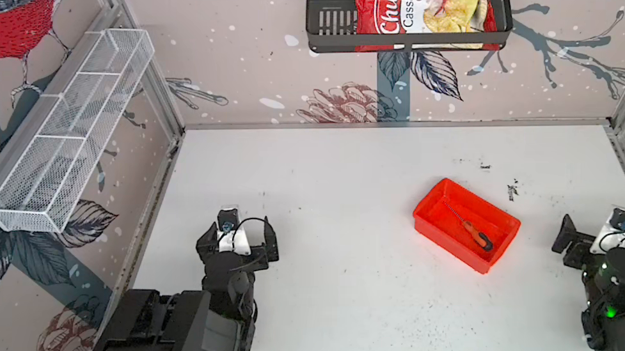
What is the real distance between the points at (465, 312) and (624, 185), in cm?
52.7
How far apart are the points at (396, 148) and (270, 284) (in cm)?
47.2
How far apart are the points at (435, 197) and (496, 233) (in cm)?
15.0
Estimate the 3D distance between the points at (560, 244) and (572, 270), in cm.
14.8
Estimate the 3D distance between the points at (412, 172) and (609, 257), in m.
0.508
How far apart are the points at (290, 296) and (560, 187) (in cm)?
66.9
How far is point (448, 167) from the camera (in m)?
1.135
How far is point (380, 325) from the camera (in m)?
0.902
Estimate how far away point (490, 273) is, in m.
0.958
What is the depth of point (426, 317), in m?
0.902
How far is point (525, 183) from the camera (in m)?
1.107
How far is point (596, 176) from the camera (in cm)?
112.8
